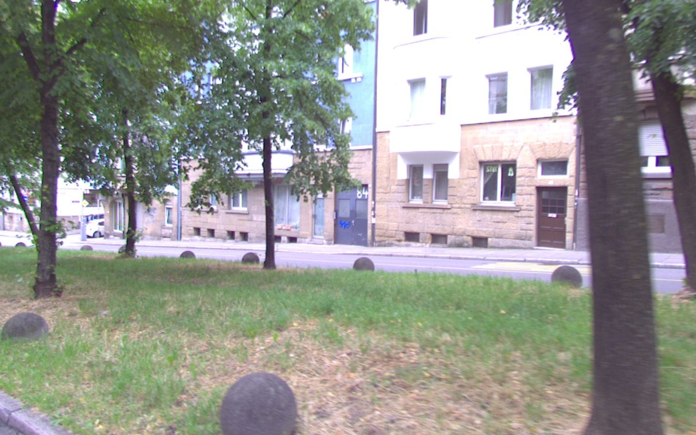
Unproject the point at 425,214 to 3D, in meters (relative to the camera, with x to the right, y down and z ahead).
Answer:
(3.18, -0.11, 20.77)

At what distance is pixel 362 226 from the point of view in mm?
23185

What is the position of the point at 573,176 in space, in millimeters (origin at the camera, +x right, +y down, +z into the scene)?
(7557, -1326, 16997)

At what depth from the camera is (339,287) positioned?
26.0ft

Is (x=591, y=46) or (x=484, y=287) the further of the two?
(x=484, y=287)

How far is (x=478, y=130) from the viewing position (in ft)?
63.0

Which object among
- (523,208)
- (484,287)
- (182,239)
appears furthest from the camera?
(182,239)

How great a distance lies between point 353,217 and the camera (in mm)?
23487

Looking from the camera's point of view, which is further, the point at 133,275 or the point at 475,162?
the point at 475,162

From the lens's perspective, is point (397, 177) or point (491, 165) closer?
point (491, 165)

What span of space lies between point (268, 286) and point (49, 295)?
11.6ft

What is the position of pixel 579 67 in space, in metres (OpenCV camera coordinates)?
(1.31, -0.83, 2.87)

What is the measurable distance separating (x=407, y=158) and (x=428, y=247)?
12.3 feet

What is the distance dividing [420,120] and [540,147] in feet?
15.1

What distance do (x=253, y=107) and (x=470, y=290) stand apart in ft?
19.7

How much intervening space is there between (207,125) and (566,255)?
1126cm

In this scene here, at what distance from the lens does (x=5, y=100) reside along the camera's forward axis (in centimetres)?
847

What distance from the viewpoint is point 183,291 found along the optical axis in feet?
25.6

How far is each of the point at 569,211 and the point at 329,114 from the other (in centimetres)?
1030

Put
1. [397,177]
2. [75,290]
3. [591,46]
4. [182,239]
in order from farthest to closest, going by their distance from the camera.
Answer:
[182,239]
[397,177]
[75,290]
[591,46]

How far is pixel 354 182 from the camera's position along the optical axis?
401 inches

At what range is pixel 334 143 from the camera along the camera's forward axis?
11.2 m

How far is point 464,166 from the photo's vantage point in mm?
19623
